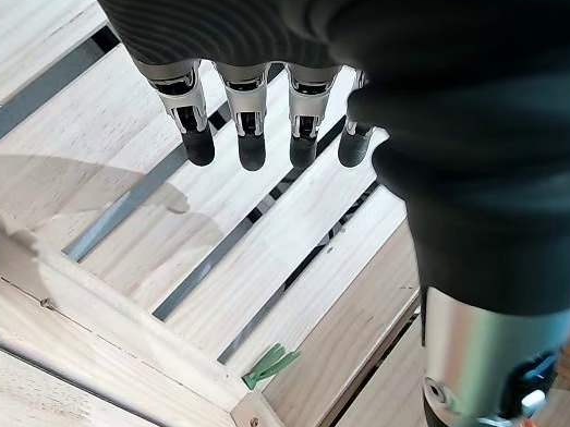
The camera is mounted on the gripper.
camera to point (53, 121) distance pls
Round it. Depth: 20 cm.
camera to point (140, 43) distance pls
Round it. Depth: 9 cm.
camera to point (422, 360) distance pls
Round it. Depth: 26 cm.
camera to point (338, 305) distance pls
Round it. Depth: 33 cm.
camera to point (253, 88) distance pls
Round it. Depth: 14 cm.
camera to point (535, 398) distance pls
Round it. Depth: 6 cm.
